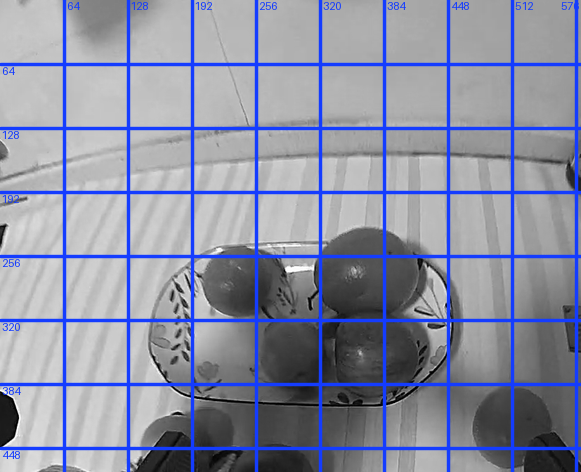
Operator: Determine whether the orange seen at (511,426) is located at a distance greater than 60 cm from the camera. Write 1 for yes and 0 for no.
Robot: 0
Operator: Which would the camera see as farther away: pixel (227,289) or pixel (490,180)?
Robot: Farther: pixel (490,180)
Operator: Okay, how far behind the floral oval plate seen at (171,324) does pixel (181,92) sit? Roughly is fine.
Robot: Depth difference is 9 cm.
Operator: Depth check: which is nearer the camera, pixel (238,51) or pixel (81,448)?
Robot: Looks like pixel (81,448).
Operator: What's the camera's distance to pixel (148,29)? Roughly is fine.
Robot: About 43 cm.
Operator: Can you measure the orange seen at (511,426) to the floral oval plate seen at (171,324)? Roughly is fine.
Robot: It's about 31 cm.
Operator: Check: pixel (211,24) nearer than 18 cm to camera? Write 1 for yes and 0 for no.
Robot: 0
